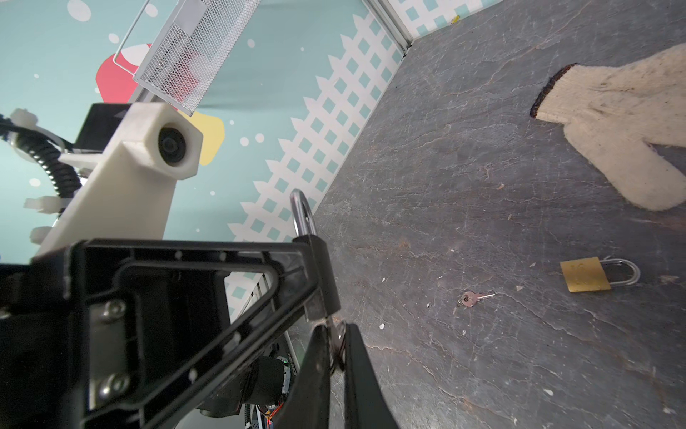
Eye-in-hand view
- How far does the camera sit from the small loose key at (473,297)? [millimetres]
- The distance from the camera to the small loose key at (473,297) is 254 millimetres.
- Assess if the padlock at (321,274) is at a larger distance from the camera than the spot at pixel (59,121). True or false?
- false
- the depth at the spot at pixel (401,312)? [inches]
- From the viewpoint of this photo, the spot at pixel (401,312) is 12.3 inches away.
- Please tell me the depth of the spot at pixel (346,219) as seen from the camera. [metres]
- The spot at pixel (346,219) sits 0.498 metres from the camera.
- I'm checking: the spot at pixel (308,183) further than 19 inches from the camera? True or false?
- true
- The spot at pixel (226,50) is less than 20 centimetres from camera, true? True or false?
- false
